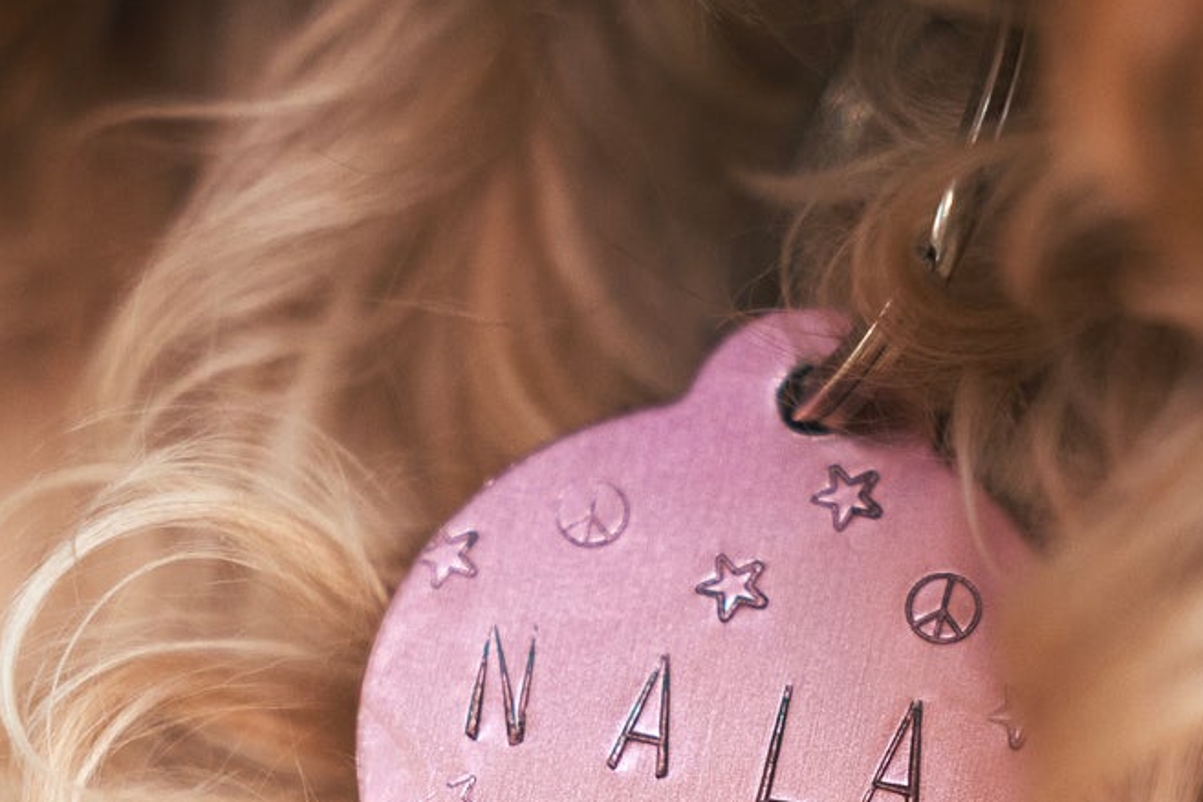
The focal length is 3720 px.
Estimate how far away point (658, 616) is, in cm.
16.9
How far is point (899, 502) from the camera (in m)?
0.17
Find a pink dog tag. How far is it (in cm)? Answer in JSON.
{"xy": [711, 738], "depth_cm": 16.7}
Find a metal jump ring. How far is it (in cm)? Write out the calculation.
Position in the image: (938, 248)
Edges: (812, 429), (1024, 32)
Span in pixels = sqrt((1024 - 812)**2 + (429 - 32)**2) = 450 px
Physical span ~ 2.0 cm
Distance from the camera = focal length * physical span / span in pixels = 3720 * 2.0 / 450 = 16.5 cm
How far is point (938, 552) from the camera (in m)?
0.17
